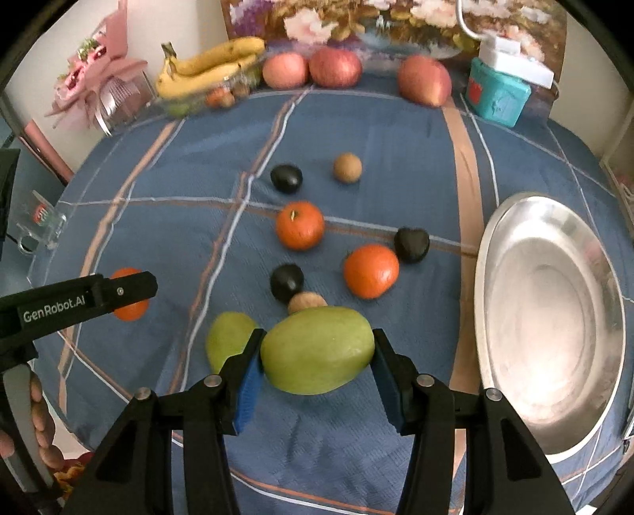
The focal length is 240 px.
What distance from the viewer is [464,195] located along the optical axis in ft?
0.662

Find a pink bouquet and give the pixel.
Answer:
(91, 79)

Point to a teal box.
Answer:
[497, 94]

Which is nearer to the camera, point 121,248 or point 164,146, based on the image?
point 121,248

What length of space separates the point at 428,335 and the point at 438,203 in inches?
4.84

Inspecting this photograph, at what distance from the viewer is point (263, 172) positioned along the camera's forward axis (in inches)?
9.55

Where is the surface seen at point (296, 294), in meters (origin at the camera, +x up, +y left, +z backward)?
(-0.016, 0.014, -0.176)

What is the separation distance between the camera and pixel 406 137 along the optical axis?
9.28 inches

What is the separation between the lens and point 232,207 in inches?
9.05

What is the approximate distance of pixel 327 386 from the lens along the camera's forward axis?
98mm

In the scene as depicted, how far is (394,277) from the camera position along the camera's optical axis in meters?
0.164

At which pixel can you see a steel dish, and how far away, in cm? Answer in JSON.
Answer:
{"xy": [491, 277], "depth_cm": 17.0}

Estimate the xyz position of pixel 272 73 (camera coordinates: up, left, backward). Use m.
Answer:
(0.316, 0.069, -0.287)

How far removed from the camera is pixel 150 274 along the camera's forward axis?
14.7cm

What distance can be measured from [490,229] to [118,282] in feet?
0.877

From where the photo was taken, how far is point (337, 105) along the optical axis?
10.77 inches

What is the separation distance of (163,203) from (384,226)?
0.257 metres

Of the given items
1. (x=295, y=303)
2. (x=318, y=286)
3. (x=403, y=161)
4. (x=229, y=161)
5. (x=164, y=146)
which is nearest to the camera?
(x=295, y=303)

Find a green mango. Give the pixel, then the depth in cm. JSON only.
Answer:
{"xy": [317, 350], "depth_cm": 9.6}

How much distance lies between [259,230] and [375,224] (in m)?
0.103

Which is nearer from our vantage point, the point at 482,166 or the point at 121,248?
the point at 482,166
